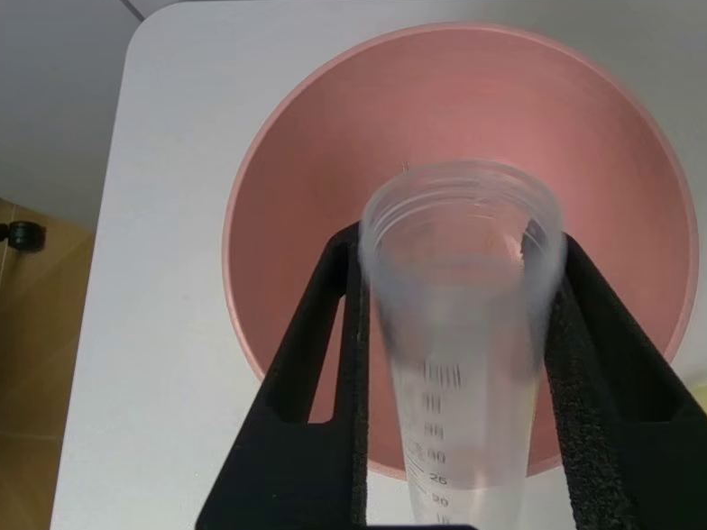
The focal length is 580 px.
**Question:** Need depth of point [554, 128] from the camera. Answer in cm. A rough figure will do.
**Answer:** 21 cm.

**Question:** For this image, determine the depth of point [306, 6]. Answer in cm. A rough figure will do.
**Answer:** 29 cm.

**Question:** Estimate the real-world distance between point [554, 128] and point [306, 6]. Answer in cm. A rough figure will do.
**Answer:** 15 cm.

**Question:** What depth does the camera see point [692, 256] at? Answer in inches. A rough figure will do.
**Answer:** 6 in.

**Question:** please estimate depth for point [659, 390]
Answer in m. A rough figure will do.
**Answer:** 0.08 m.

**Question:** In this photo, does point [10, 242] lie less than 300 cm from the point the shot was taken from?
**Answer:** Yes.

